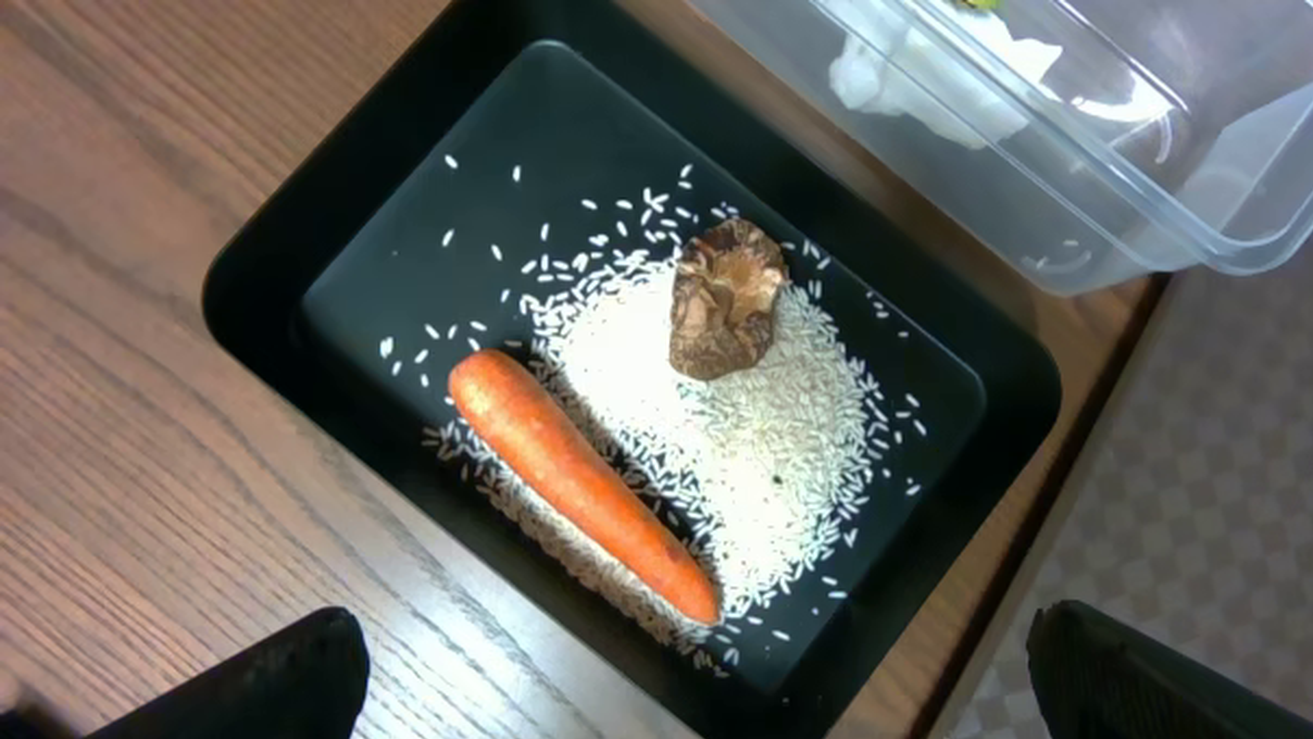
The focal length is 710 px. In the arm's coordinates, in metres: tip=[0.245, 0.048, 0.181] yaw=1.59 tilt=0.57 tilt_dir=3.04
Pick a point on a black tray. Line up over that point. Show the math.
Black tray: pixel (533, 85)
Spot straight below the gripper: (660, 530)
Offset right in the picture ~ -0.057 m
Offset up in the picture ~ 0.182 m
Picture right, in the arm's axes = (cos(yaw), sin(yaw)) = (cos(1.59), sin(1.59)) = (-0.019, 1.000)
Picture up, in the arm's axes = (-sin(yaw), cos(yaw)) = (-1.000, -0.019)
Move = offset right * picture right + offset up * picture up = -0.057 * (-0.019, 1.000) + 0.182 * (-1.000, -0.019) = (-0.181, -0.060) m
Goal = tip + move = (0.245, 0.048) + (-0.181, -0.060) = (0.064, -0.012) m
Length of the move = sqrt((-0.181)**2 + (-0.060)**2) = 0.191 m
Lined up before moving (within 0.02 m)? 0.191 >= 0.02, so no
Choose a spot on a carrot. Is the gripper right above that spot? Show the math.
Carrot: pixel (505, 403)
Spot straight below the gripper: (660, 530)
Offset right in the picture ~ -0.056 m
Offset up in the picture ~ 0.046 m
Picture right, in the arm's axes = (cos(yaw), sin(yaw)) = (cos(1.59), sin(1.59)) = (-0.019, 1.000)
Picture up, in the arm's axes = (-sin(yaw), cos(yaw)) = (-1.000, -0.019)
Move = offset right * picture right + offset up * picture up = -0.056 * (-0.019, 1.000) + 0.046 * (-1.000, -0.019) = (-0.045, -0.057) m
Goal = tip + move = (0.245, 0.048) + (-0.045, -0.057) = (0.200, -0.009) m
Length of the move = sqrt((-0.045)**2 + (-0.057)**2) = 0.073 m
Lined up (within 0.02 m)? 0.073 >= 0.02, so no
